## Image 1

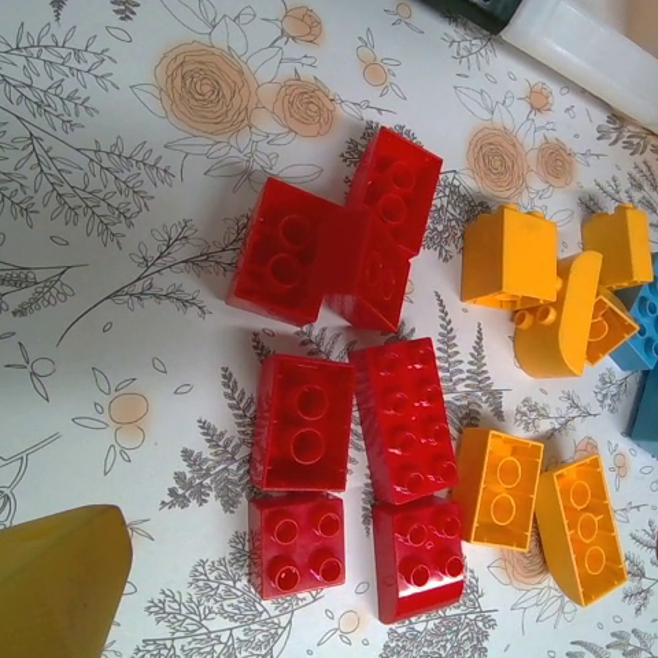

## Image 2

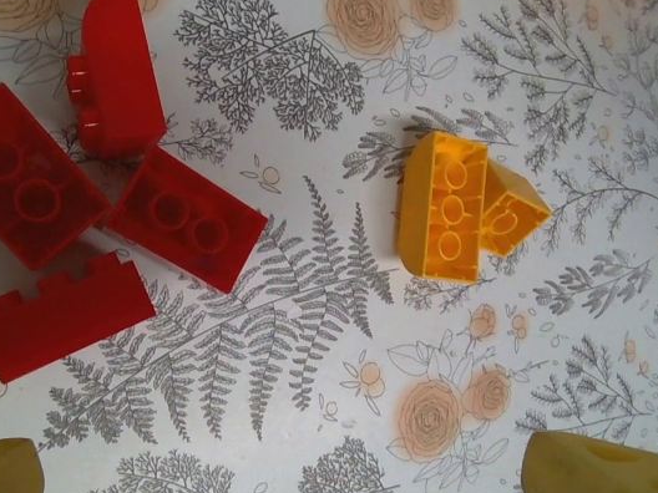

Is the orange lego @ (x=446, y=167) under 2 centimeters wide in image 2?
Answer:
no
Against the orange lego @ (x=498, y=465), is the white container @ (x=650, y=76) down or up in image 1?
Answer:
up
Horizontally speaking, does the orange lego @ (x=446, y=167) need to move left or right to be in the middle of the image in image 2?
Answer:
left
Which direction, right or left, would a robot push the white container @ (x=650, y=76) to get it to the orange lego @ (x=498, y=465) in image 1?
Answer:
left
